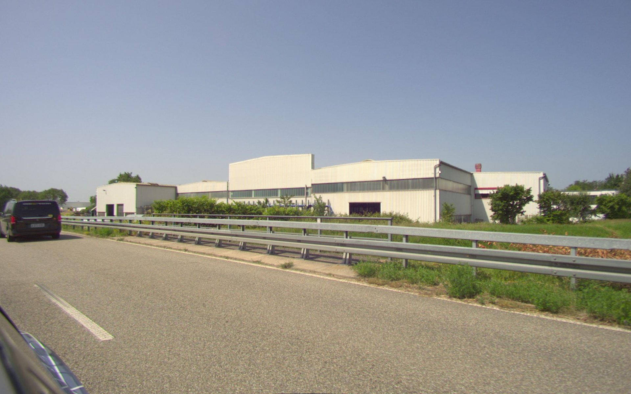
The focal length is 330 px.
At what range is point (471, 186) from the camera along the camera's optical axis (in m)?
54.1

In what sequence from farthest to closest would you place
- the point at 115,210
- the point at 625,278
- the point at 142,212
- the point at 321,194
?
the point at 115,210
the point at 142,212
the point at 321,194
the point at 625,278

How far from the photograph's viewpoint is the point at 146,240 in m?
15.8

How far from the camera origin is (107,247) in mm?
13811

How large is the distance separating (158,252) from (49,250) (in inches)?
200

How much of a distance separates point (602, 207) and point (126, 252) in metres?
56.6

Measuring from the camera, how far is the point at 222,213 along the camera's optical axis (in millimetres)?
20454

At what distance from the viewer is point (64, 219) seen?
14.1 meters

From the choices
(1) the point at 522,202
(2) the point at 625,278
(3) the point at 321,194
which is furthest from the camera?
(3) the point at 321,194

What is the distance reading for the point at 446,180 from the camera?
42.4 meters

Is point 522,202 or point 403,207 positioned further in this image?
point 403,207

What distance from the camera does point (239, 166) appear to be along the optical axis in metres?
62.4

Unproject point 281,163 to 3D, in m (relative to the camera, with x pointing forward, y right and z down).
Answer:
(55.70, -4.89, -5.37)

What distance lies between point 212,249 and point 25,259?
588cm

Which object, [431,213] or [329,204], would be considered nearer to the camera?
[431,213]

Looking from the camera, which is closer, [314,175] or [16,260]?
[16,260]

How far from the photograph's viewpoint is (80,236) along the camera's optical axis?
773 inches

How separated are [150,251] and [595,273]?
12229 mm

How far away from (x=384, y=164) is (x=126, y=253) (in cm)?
3699

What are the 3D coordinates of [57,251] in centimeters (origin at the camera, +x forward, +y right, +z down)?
(1258, -971, 210)

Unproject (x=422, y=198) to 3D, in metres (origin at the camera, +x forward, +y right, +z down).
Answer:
(40.97, 13.97, 0.34)

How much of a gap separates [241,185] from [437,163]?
1414 inches

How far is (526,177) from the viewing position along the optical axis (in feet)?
162
